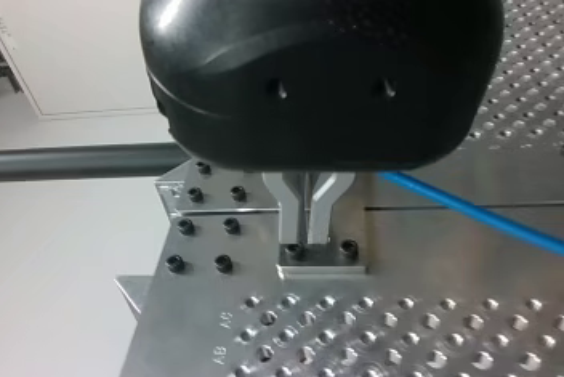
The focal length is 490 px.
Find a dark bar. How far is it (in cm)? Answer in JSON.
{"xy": [44, 162], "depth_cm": 44.2}
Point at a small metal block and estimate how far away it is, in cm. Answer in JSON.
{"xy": [321, 267], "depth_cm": 26.8}
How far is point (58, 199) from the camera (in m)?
1.472
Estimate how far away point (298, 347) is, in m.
0.240
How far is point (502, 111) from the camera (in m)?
0.352
